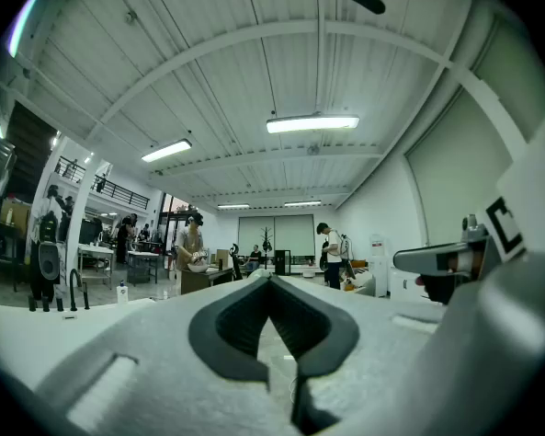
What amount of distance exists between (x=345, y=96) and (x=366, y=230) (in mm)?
3224

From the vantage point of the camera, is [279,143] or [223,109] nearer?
[223,109]

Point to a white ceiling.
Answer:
[223,79]

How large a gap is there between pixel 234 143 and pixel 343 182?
304.7cm

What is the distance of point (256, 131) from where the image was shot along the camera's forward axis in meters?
1.925

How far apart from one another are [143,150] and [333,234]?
4180mm

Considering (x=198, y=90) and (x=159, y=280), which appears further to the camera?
(x=159, y=280)

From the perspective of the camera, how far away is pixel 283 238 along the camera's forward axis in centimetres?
479.2

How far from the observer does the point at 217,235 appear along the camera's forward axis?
16.151 feet

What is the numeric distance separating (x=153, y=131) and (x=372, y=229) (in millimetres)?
5025

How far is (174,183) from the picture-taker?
11.452 feet

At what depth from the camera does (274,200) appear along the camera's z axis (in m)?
4.642

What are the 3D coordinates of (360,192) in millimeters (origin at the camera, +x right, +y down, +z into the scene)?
(2508, -691, 3530)

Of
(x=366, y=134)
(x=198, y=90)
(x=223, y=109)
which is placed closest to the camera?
(x=198, y=90)

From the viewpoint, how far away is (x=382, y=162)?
2.472 metres

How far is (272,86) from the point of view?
1.208 meters

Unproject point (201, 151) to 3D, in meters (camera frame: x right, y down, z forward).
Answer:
(-1.351, -1.266, 2.292)

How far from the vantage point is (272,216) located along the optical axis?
16.250ft
